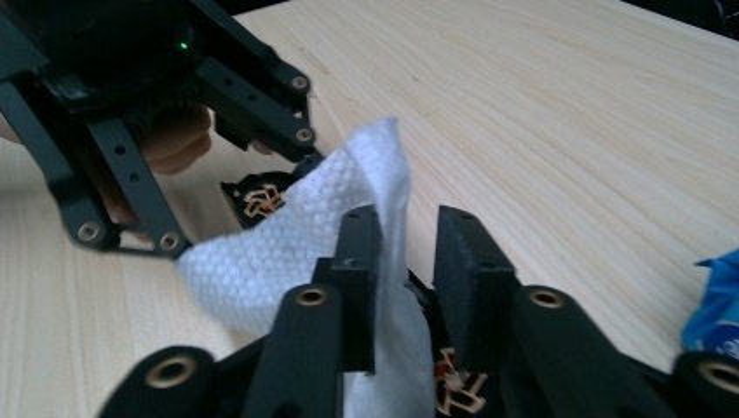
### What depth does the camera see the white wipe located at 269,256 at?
about 10.6cm

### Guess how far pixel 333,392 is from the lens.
about 4.7cm

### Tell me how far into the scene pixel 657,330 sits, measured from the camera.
about 16.6cm

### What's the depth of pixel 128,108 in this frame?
about 12.8cm

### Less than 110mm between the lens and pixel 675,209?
no

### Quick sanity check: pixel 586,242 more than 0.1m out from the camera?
yes

